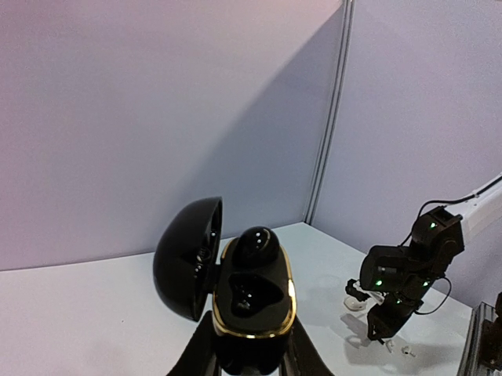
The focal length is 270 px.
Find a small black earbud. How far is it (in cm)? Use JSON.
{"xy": [256, 247], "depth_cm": 7.7}
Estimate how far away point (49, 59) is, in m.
0.359
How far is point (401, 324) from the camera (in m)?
0.365
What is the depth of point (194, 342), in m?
0.070
